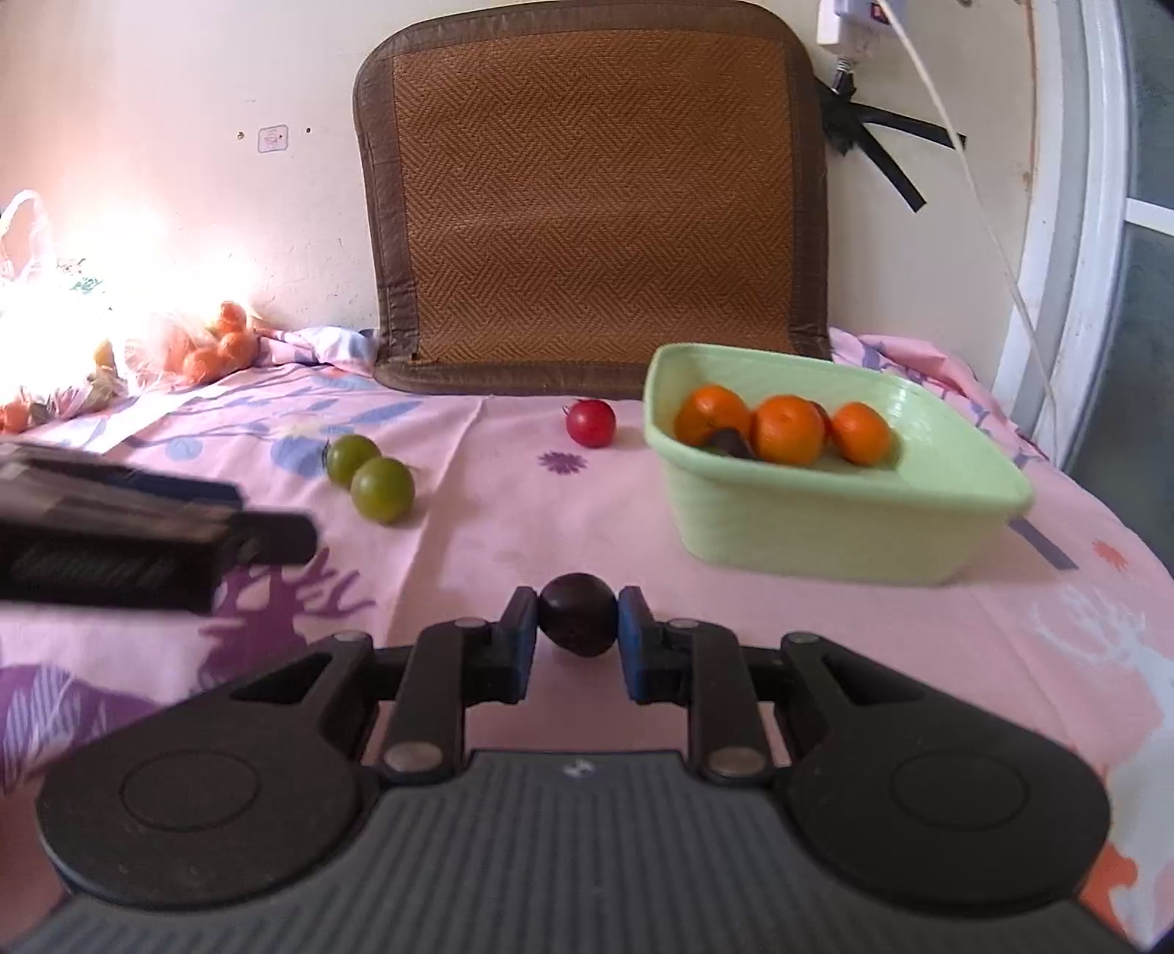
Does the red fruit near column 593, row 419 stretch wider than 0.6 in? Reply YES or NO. YES.
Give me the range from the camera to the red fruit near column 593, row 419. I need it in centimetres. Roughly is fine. I'd estimate 29 cm.
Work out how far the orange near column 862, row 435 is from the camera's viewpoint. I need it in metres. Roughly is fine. The depth is 0.27 m.
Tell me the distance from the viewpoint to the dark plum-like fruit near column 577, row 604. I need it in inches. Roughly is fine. Roughly 5 in from the viewpoint.
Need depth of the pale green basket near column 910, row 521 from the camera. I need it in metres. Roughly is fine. It's about 0.17 m away.
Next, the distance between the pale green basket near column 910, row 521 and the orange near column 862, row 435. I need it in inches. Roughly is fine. Around 5 in, point to point.
